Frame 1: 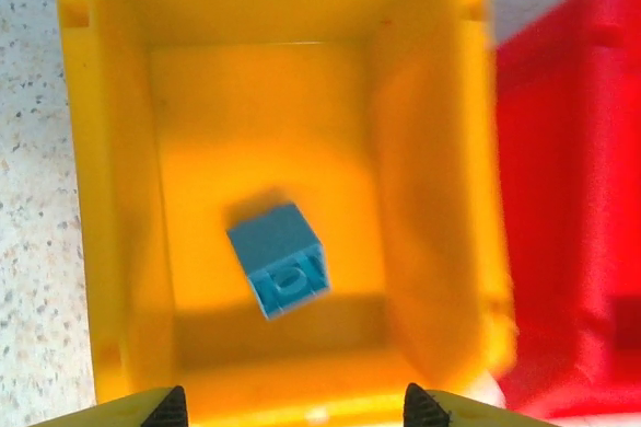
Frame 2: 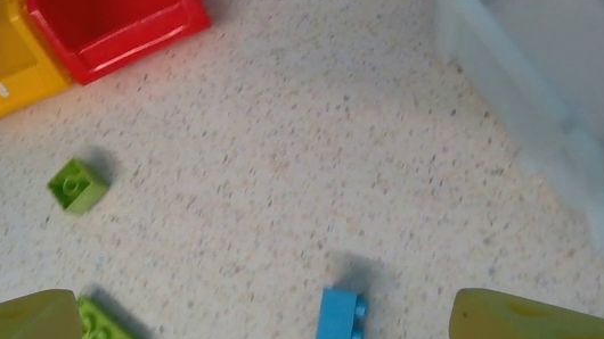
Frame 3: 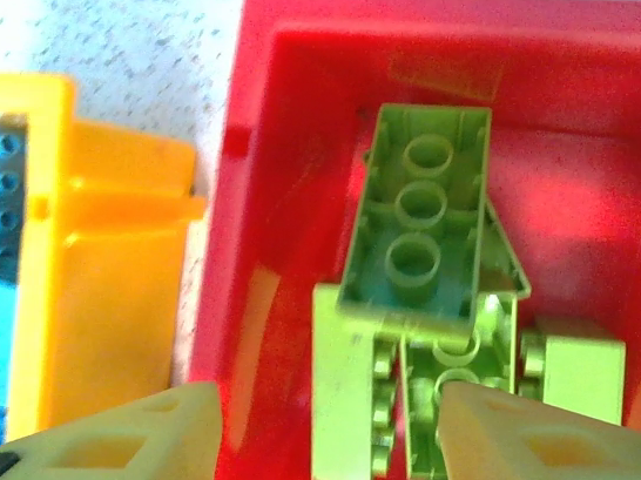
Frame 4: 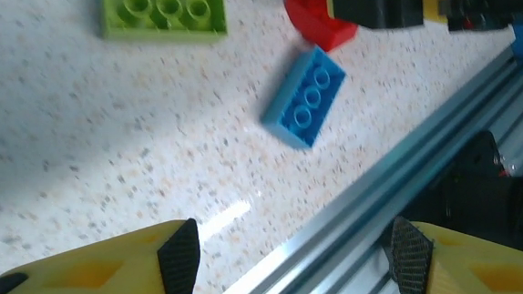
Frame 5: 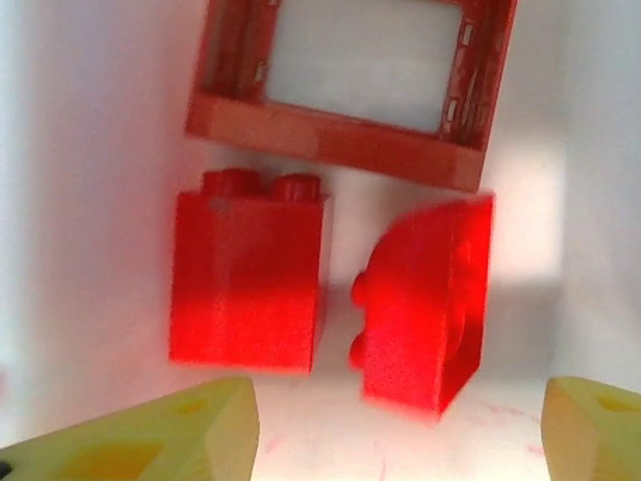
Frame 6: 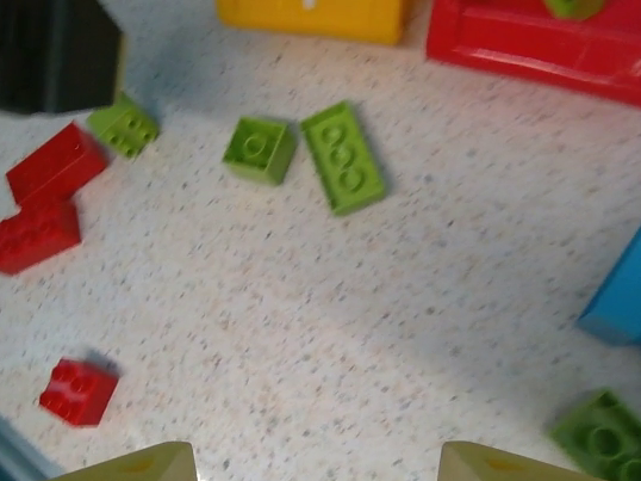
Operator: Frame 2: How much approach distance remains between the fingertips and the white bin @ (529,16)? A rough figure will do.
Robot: 24 cm forward.
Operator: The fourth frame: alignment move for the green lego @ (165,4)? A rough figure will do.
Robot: Shift it 7 cm left and 4 cm up.
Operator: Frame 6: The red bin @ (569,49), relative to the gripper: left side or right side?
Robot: Easy: right.
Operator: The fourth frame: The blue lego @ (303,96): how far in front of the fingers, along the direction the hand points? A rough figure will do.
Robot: The blue lego @ (303,96): 14 cm.
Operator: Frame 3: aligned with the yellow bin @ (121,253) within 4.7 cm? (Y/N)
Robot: N
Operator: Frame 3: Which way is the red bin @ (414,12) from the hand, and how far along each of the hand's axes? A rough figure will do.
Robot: 2 cm right, 7 cm up and 3 cm forward in the gripper frame.
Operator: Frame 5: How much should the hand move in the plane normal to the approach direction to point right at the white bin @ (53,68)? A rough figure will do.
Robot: The move is 5 cm left and 5 cm up.
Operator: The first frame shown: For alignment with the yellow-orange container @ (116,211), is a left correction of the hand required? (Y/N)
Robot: Y
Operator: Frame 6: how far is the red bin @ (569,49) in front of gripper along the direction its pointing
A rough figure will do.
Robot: Approx. 17 cm.
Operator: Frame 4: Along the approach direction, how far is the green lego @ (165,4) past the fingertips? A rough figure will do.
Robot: Approx. 13 cm.
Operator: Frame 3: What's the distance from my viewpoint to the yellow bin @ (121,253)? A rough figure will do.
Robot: The yellow bin @ (121,253) sits about 15 cm away.
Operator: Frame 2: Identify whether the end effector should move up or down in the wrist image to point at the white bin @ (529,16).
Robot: Up from the camera's view.
